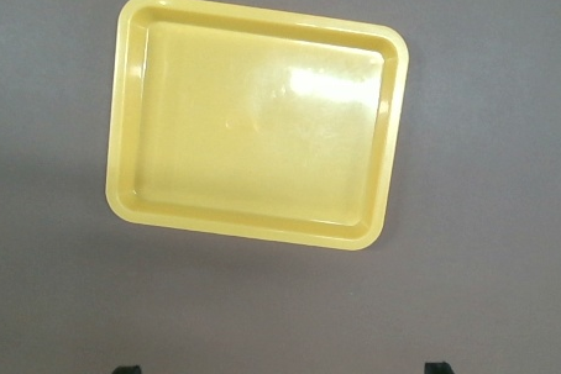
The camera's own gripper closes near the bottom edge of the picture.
claw alignment to the yellow tray near (256, 116) (inches): 2.2 left and 4.3 up
axial distance tip to the yellow tray near (256, 116) (inches): 17.0
